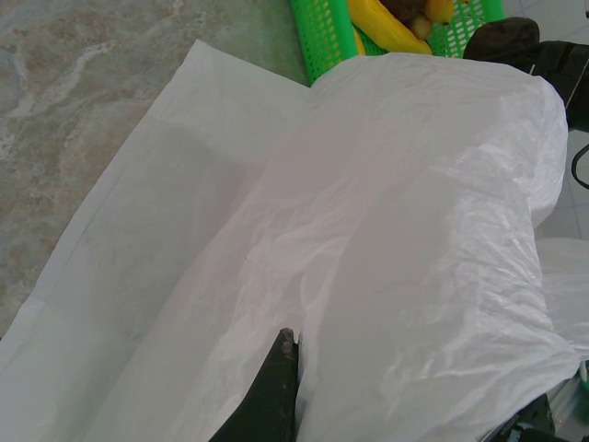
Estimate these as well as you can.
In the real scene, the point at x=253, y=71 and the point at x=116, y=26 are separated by 119 mm, point to point.
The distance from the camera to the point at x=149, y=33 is 294 mm.
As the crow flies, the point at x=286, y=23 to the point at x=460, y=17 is 223 mm.
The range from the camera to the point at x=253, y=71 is 343 mm.
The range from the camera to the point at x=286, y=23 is 371 mm.
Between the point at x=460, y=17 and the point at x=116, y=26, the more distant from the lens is the point at x=460, y=17.
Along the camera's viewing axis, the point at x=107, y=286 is 257 mm out.
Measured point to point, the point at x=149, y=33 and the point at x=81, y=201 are 149 mm apart.
